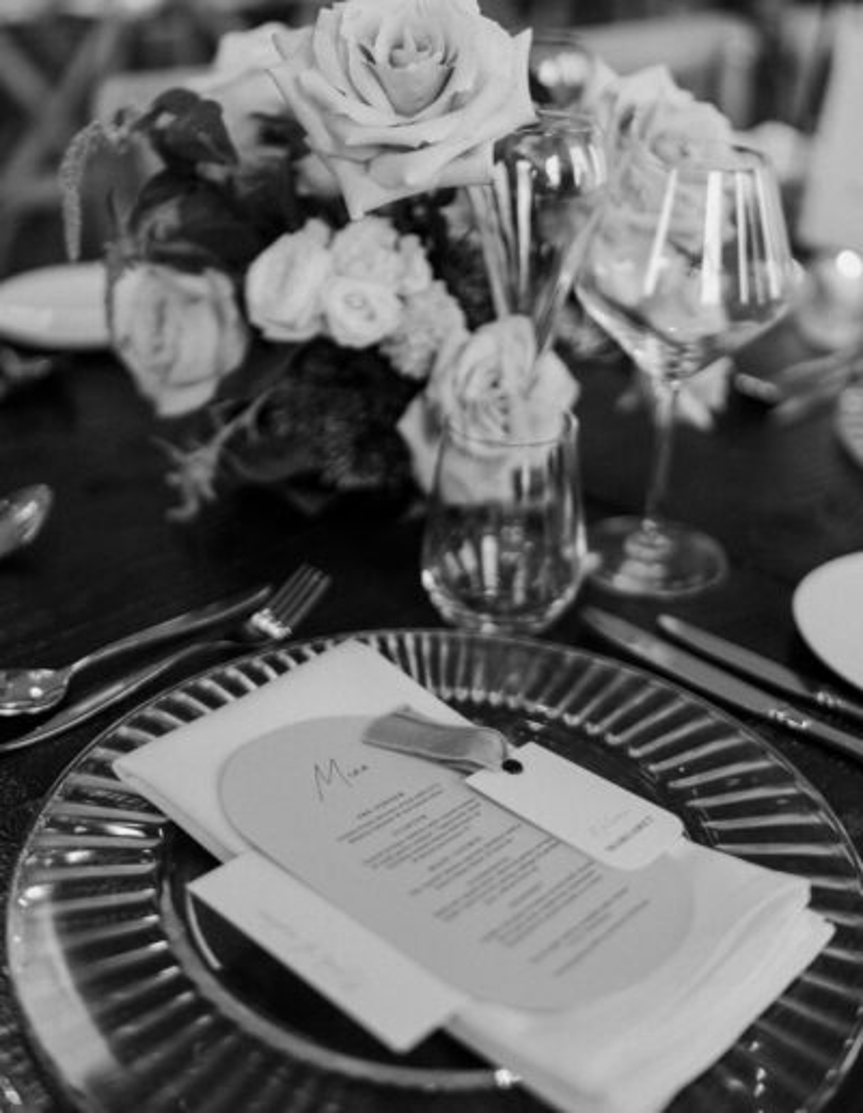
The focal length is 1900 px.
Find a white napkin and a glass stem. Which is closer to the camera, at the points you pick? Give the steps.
White napkin: pixel (574, 1038), depth ≈ 60.3 cm
Glass stem: pixel (661, 451), depth ≈ 94.1 cm
Compare the depths: 60.3 < 94.1
Closer: white napkin
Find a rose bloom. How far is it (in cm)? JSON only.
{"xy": [488, 391], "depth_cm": 86.6}
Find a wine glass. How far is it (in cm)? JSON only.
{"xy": [680, 318], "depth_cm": 87.9}
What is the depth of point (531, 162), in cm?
85.0
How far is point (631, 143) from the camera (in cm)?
88.7
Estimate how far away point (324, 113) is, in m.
0.807
